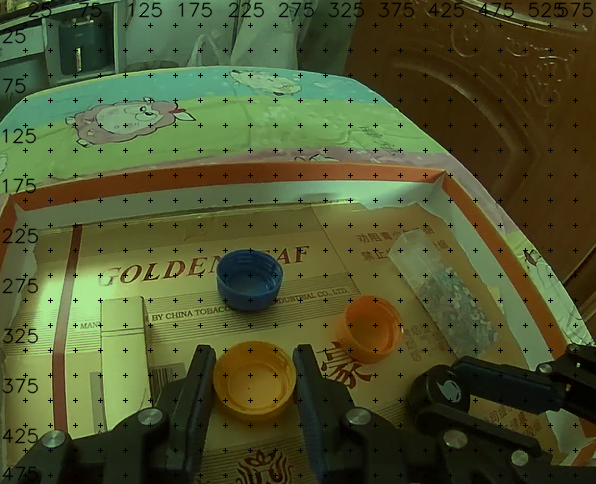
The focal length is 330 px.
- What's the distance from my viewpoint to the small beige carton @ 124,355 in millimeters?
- 98 millimeters
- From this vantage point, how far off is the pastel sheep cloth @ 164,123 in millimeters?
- 271 millimeters
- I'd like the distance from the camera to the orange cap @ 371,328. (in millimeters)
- 145 millimeters
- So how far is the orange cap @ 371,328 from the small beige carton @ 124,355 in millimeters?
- 107 millimeters
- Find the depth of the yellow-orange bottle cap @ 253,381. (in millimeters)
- 116 millimeters
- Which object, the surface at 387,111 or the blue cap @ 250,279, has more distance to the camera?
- the surface at 387,111
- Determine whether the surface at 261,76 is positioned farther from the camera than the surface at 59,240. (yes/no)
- yes
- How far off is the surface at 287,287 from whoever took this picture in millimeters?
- 162 millimeters
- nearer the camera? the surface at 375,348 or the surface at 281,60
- the surface at 375,348
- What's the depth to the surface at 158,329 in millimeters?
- 129 millimeters
